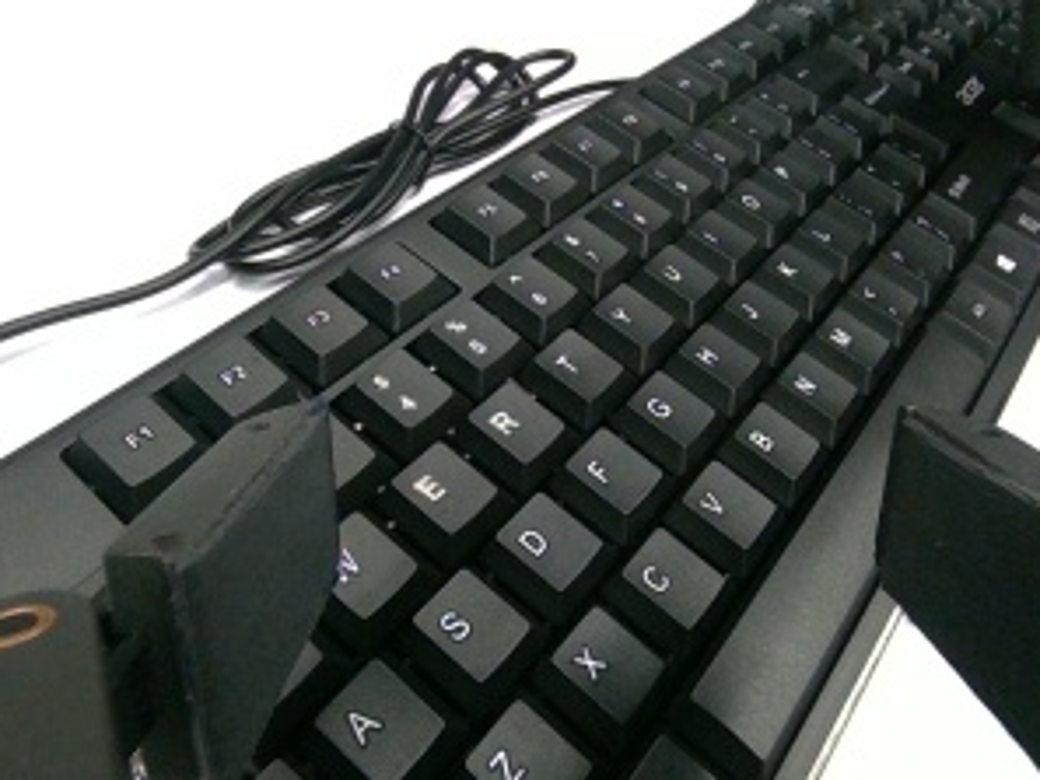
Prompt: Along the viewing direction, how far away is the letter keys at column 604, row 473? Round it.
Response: I'd say 0.13 m.

